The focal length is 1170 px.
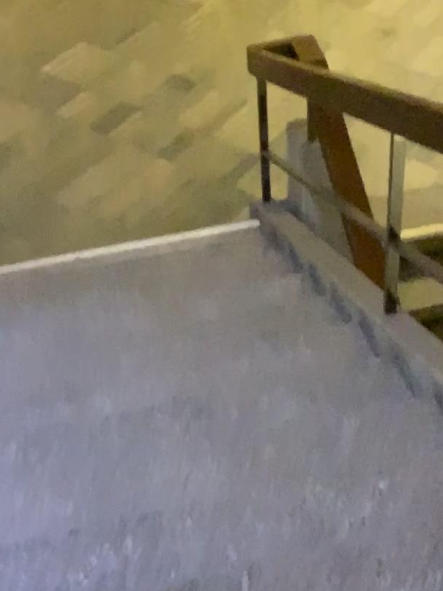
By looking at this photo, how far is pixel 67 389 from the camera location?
3.76 metres

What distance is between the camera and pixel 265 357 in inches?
150

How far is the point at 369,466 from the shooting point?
2968 millimetres

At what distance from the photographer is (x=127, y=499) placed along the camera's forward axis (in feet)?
9.79

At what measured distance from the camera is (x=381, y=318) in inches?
155

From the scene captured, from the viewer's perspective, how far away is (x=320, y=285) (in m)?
4.43
